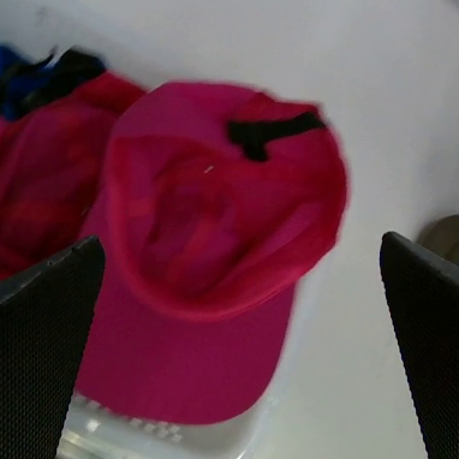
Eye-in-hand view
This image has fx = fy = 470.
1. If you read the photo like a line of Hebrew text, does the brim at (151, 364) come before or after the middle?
after
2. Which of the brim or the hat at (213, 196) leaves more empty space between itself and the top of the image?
the brim
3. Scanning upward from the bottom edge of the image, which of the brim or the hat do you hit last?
the hat
